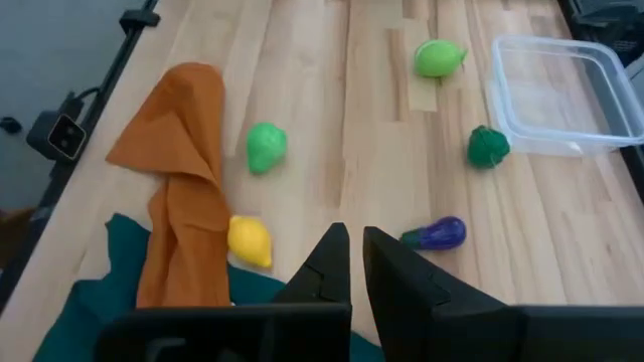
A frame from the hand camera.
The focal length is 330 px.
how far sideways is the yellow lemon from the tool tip left: 83mm
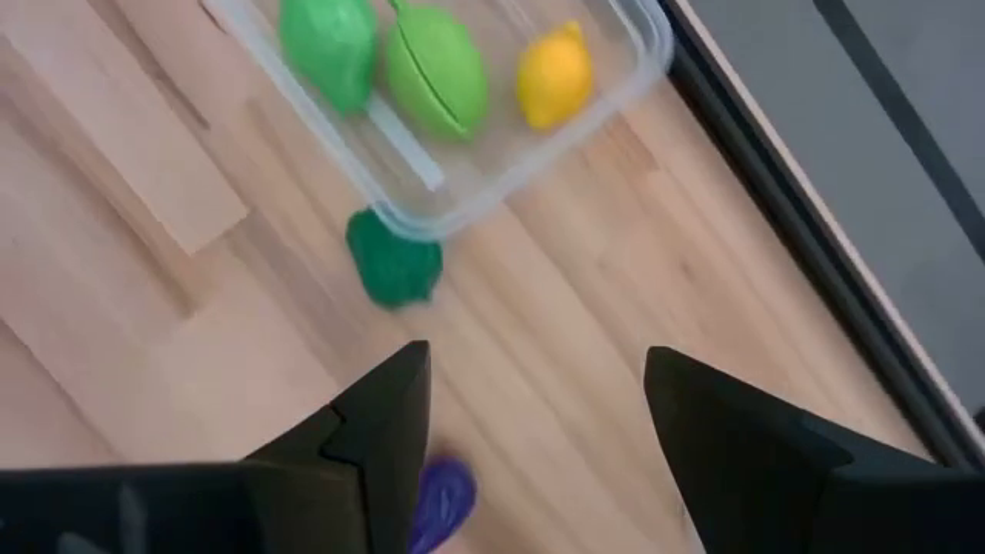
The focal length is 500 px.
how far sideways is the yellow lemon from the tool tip right: 25mm
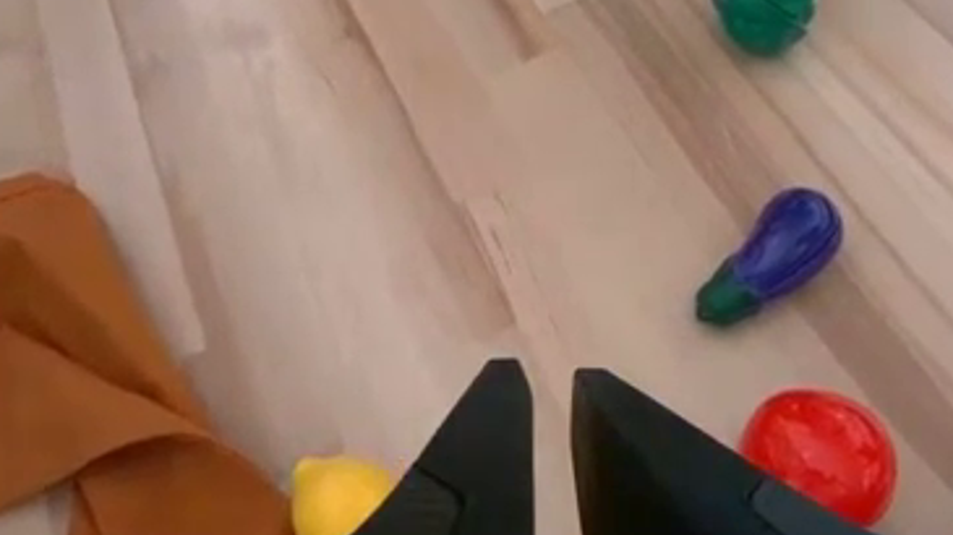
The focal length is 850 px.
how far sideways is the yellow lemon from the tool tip left: 54mm
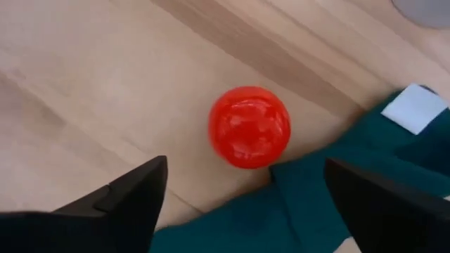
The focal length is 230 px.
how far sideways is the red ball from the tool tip right: 5mm
